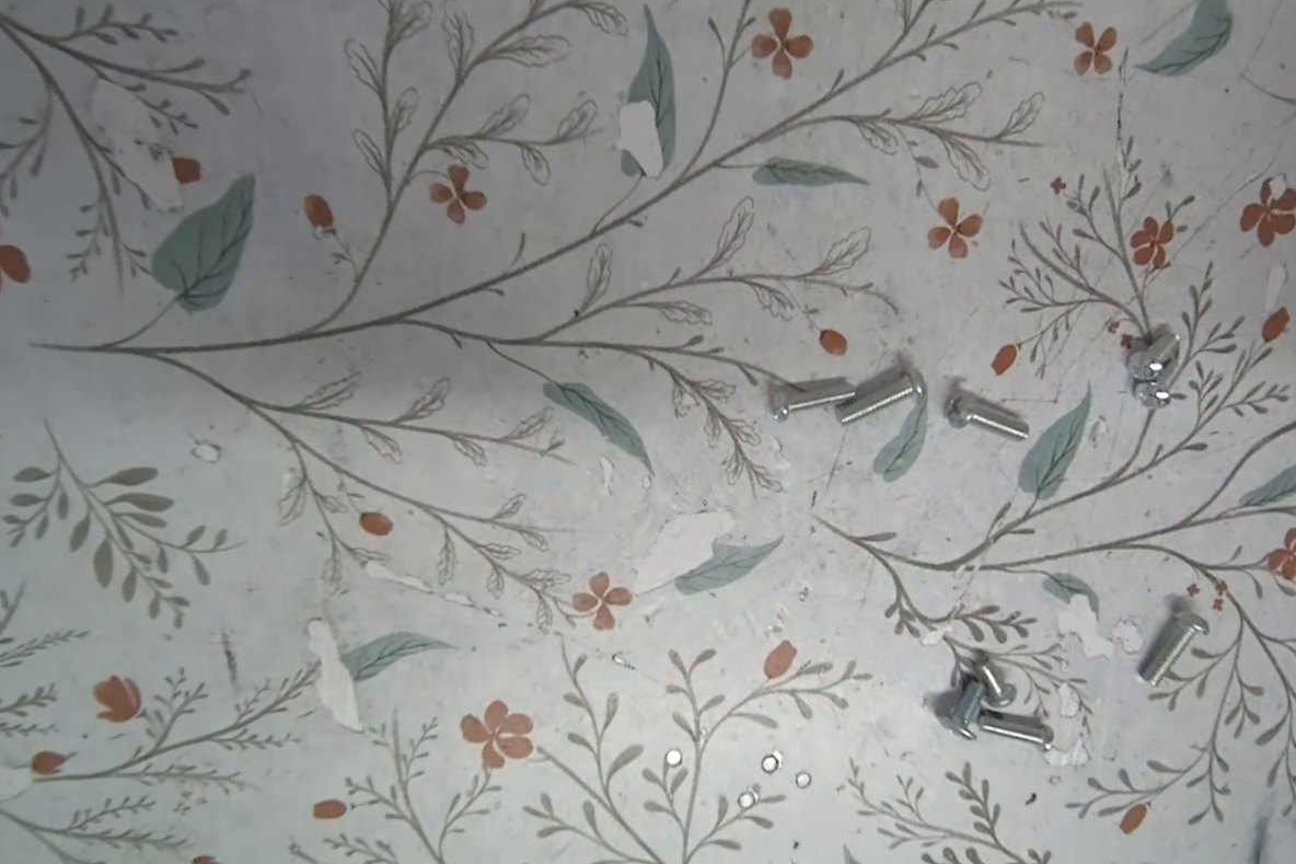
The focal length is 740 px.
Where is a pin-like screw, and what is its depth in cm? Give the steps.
Pixel: (972, 410)
Endpoints: (946, 406), (1028, 430)
Apparent size = √((1028 − 946)² + (430 − 406)²) = 85 px
Real size ≈ 2.4 cm
Distance = focal length × real size ÷ apparent size = 740 × 2.4 ÷ 85 = 20.9 cm
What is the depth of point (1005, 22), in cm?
18.7
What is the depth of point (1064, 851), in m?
0.24
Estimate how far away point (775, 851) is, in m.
0.22
